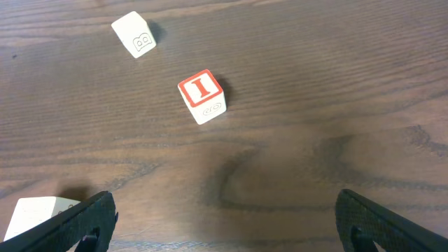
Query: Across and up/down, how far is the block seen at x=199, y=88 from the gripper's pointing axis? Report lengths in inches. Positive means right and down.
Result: [-0.7, -0.8]
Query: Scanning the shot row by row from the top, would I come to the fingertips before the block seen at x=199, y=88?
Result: no
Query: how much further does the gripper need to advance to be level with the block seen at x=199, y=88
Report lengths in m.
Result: 0.113
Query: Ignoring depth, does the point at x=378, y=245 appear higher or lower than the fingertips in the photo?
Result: lower
